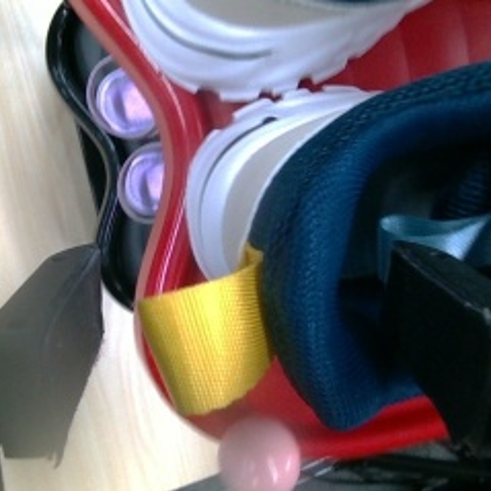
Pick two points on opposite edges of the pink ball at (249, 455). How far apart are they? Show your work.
True span ≈ 2.9 cm
Endpoints: (218, 455), (298, 455)
Span in pixels = 298 − 218 = 80 px
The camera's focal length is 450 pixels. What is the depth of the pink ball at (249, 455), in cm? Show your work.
Depth = focal length × true span ÷ span in pixels = 450 × 2.9 ÷ 80 = 16.3 cm
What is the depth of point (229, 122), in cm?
16.8
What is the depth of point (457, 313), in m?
0.073
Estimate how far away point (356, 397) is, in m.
0.115
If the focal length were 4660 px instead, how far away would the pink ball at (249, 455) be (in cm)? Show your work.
Depth = focal length × true span ÷ span in pixels = 4660 × 2.9 ÷ 80 = 168.9 cm
